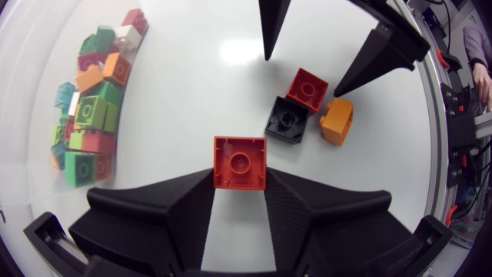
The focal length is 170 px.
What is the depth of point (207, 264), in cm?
13.8
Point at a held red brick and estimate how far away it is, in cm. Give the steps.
Location: (240, 163)
Opposite edges: (238, 189), (240, 137)
Size in the image = √((240 − 238)² + (189 − 137)²) = 52 px
Actual size ≈ 3.1 cm
Depth = focal length × actual size / size in the image = 170 × 3.1 / 52 = 10.1 cm
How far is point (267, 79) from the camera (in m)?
0.171
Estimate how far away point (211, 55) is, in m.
0.181
